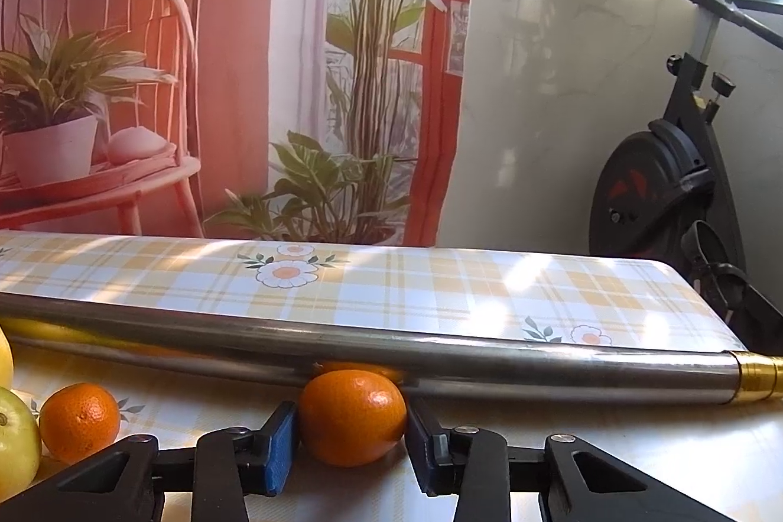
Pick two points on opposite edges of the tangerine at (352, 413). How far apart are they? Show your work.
Real span ≈ 3.3 cm
Edges: (352, 366), (352, 467)
Span in the image = 467 − 366 = 101 px
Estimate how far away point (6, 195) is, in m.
0.469
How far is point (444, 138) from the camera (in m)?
0.790
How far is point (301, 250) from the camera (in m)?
0.312
